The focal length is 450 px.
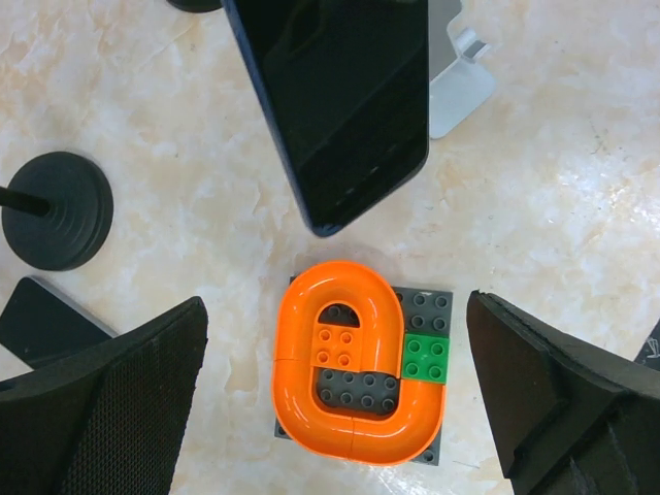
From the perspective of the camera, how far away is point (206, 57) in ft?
1.328

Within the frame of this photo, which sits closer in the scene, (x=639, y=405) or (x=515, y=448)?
(x=639, y=405)

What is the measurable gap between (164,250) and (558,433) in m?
0.366

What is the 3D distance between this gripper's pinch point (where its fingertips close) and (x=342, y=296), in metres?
0.179

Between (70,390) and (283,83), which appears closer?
(70,390)

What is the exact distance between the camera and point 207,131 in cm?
39.8

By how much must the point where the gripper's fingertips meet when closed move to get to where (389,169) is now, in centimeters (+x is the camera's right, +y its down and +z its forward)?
(2.2, -5.4, 5.0)

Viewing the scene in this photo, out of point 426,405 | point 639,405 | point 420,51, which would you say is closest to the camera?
point 639,405

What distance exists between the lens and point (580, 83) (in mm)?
326

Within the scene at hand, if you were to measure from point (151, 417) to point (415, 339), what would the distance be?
0.759 feet

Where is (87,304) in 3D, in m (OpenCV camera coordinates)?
(-0.223, 0.053, 0.414)

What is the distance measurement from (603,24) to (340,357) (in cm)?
31.6

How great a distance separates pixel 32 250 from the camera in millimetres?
413

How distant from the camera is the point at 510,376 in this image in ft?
0.371

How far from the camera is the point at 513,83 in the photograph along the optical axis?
338mm

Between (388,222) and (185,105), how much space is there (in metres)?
0.214

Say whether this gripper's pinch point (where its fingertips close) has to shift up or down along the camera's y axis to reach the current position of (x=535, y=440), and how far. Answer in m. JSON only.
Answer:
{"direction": "down", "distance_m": 0.025}

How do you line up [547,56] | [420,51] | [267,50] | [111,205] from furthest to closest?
1. [111,205]
2. [547,56]
3. [420,51]
4. [267,50]

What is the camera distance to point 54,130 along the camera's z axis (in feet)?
1.439

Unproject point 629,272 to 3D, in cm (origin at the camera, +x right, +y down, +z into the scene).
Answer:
(21.3, 1.8, 30.9)

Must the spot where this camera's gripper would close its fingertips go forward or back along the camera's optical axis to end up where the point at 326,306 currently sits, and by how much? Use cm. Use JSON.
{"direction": "forward", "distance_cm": 18.1}

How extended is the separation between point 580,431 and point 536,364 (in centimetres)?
1.9

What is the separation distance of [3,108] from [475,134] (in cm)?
46.1

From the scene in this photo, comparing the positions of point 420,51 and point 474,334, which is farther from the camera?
point 420,51

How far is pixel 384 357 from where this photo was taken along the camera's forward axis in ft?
1.051

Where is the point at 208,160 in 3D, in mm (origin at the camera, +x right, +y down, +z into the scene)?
(-107, -77, 395)

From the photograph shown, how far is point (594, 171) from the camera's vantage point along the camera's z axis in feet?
1.048
